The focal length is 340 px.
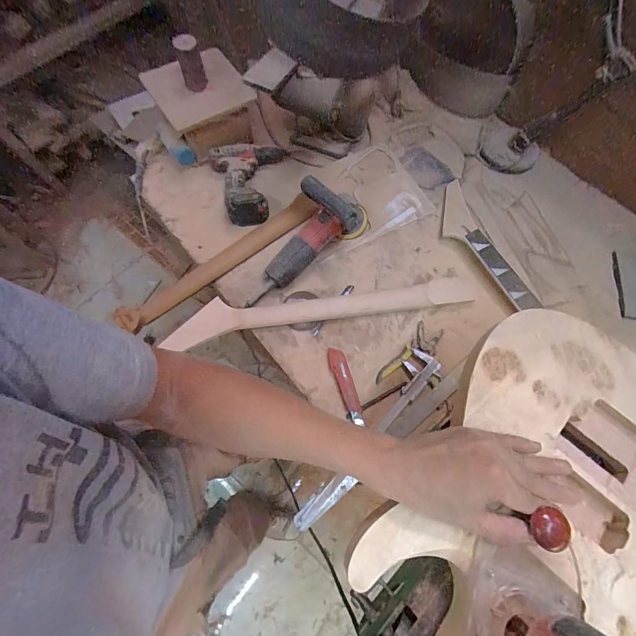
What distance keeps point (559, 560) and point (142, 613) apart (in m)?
0.386

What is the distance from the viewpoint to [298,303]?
0.689 meters

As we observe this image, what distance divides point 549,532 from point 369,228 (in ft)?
2.113

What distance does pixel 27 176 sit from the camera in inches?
58.67

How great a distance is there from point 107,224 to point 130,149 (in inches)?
17.84

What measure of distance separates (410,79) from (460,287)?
0.541 metres

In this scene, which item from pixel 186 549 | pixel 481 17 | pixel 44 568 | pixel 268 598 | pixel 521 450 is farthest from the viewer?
pixel 268 598

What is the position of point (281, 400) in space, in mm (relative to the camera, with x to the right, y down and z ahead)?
(-37, 83, 335)

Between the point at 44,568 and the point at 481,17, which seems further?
the point at 481,17

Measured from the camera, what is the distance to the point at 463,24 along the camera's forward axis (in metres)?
0.743

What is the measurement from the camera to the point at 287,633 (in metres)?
1.077

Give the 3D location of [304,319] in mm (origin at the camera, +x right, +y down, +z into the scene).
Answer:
(-28, 2, 691)

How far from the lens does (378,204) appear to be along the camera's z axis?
2.790ft

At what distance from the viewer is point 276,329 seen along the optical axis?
2.272ft

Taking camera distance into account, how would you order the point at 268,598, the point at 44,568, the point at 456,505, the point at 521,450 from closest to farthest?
the point at 44,568 < the point at 456,505 < the point at 521,450 < the point at 268,598

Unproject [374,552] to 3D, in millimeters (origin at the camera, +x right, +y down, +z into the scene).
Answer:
(52, 213, 305)

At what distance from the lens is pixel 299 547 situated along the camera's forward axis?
1.154 meters

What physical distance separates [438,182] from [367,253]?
0.883 feet

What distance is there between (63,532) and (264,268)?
55.2cm

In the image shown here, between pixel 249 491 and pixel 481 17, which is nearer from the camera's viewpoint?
pixel 481 17

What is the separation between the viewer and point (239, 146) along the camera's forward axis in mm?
792

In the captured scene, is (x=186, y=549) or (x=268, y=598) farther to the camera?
(x=268, y=598)

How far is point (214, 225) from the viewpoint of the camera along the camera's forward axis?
2.623 feet
